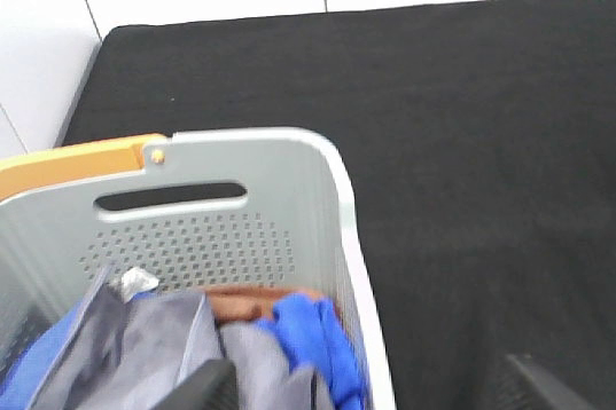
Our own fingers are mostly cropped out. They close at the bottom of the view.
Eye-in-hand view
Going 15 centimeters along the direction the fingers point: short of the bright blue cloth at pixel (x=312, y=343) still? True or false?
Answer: true
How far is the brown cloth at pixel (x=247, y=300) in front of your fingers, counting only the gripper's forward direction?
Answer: About 32.1 centimeters.
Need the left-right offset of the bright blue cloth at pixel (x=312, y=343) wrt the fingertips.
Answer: Around 3.3 centimeters to the left.
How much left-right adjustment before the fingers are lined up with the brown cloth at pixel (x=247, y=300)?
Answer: It comes to 9.3 centimeters to the left.
